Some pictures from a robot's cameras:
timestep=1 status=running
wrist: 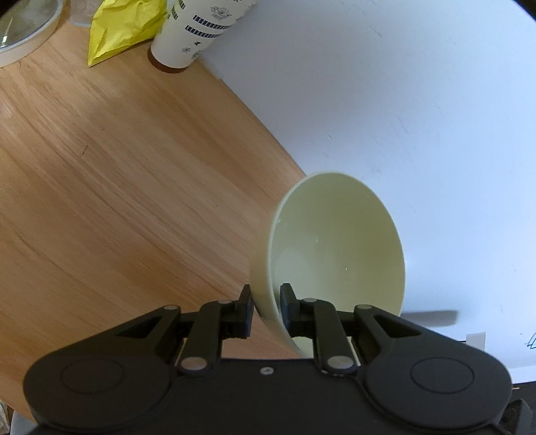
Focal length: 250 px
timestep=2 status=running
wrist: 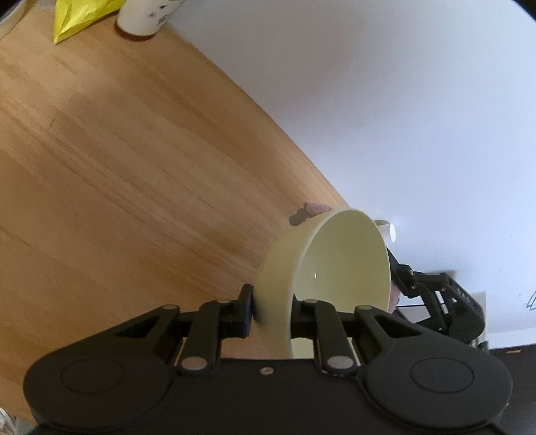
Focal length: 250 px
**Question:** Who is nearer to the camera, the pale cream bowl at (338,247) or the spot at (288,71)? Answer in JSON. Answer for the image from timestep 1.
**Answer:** {"estimate": "pale cream bowl at (338,247)"}

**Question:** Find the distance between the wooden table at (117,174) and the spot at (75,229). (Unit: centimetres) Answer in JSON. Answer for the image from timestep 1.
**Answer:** {"estimate_cm": 8.1}

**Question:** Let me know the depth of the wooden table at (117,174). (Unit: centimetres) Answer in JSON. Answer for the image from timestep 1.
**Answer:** {"estimate_cm": 24.6}

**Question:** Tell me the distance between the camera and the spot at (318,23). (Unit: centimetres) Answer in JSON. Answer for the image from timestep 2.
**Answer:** {"estimate_cm": 25.9}

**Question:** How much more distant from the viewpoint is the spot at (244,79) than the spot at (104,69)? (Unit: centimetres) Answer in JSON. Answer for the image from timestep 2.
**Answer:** {"estimate_cm": 14.5}

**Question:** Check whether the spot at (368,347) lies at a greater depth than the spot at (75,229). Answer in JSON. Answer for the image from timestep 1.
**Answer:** {"estimate": false}

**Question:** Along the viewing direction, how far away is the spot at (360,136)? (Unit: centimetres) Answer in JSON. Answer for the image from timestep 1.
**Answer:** {"estimate_cm": 36.8}

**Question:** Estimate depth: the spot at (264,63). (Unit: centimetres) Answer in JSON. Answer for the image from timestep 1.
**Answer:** {"estimate_cm": 33.5}

